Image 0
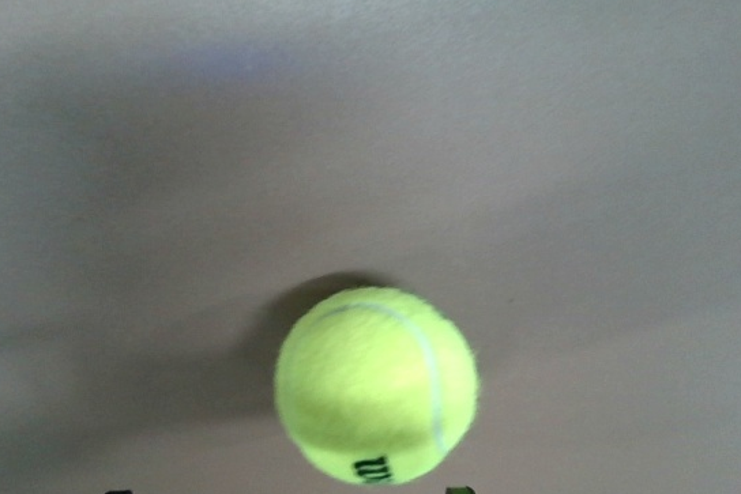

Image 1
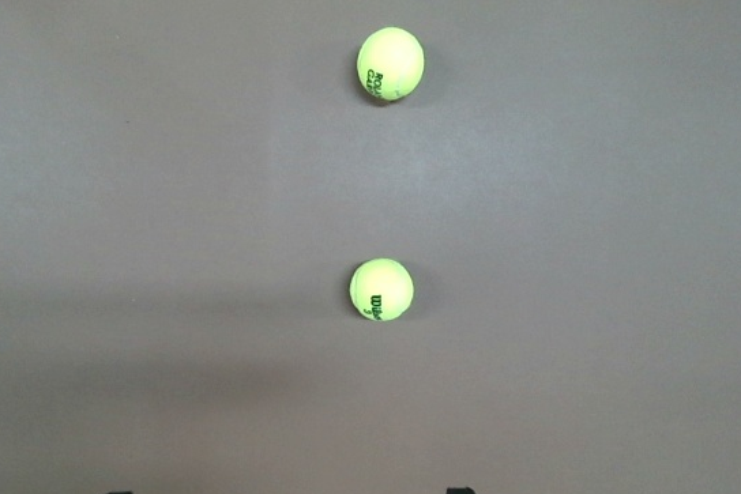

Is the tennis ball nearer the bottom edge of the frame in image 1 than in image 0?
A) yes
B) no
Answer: B
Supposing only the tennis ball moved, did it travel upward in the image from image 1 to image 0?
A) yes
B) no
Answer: B
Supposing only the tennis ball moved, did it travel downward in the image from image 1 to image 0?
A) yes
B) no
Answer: A
